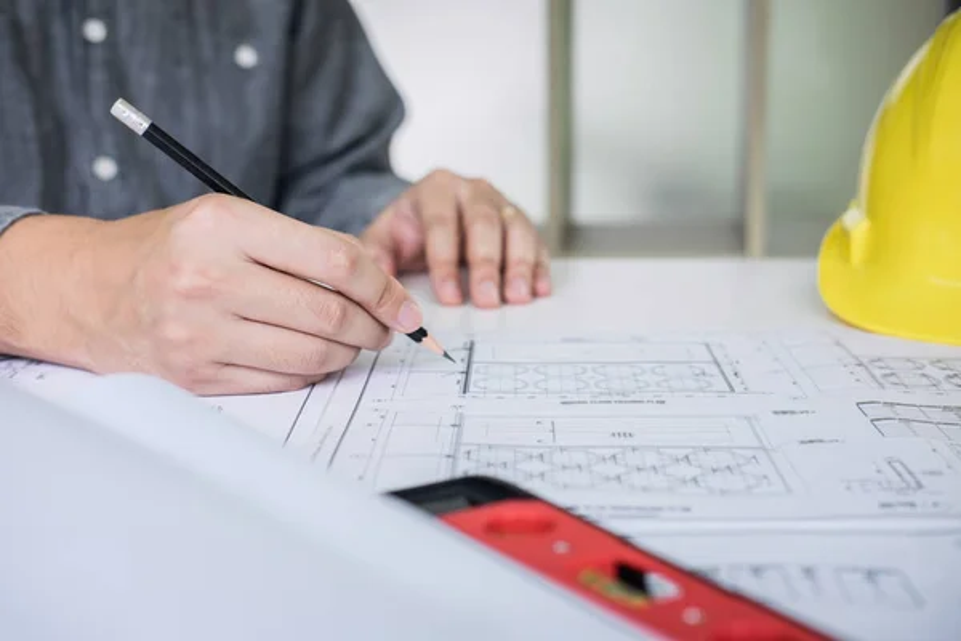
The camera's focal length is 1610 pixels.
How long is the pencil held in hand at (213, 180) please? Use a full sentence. Measured end to end, the pencil held in hand at (213, 180) is approximately 6.5 in.
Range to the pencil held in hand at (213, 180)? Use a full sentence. The pencil held in hand at (213, 180) lies at roughly 24.8 in from the camera.
